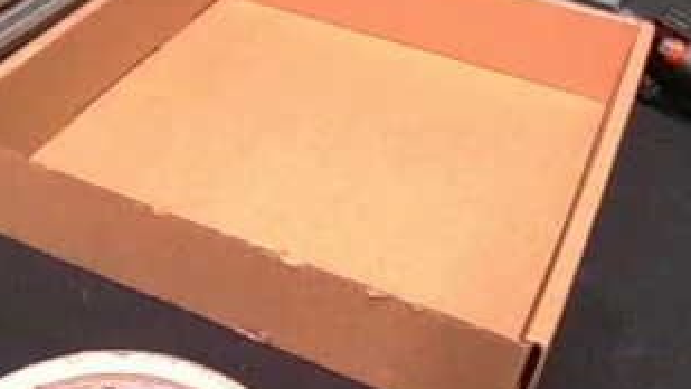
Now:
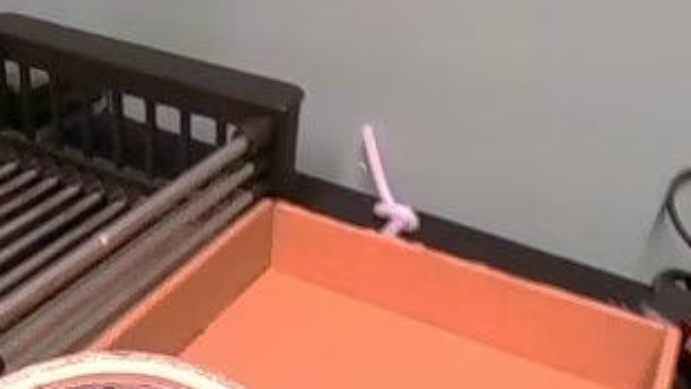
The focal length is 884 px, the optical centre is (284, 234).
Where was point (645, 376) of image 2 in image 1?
[615, 79]
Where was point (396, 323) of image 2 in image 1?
[361, 40]
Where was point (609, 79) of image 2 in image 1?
out of view
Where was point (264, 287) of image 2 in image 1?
[222, 10]
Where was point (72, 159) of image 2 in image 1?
out of view
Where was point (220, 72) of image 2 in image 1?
out of view
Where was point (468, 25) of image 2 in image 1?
out of view
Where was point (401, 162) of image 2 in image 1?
out of view
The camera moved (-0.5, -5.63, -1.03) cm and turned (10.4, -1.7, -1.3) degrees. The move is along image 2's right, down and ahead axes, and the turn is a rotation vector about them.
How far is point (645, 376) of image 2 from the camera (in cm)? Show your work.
Match in image 1: (615, 79)
Lens distortion: small
With the camera's turn undone = (615, 79) rotated by (-10.4, 1.7, 1.3) degrees = (642, 248)
Disparity in y = 248 - 376 = -128 px
Pixels from centre = 248 - 234 = 14 px
Depth = (focal length * move down - pixels from centre * move ahead) / disparity = (884 * (-5.63) - 14 * (-1.03)) / (-128) = (-4976.92 - (-14.42)) / (-128) = -4962.5 / (-128) = 38.8 cm
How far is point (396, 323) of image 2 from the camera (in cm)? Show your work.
Match in image 1: (361, 40)
Lens distortion: small
With the camera's turn undone = (361, 40) rotated by (-10.4, 1.7, 1.3) degrees = (388, 205)
Disparity in y = 205 - 323 = -118 px
Pixels from centre = 205 - 234 = -29 px
Depth = (focal length * move down - pixels from centre * move ahead) / disparity = (884 * (-5.63) - (-29) * (-1.03)) / (-118) = (-4976.92 - 29.87) / (-118) = -5006.79 / (-118) = 42.4 cm
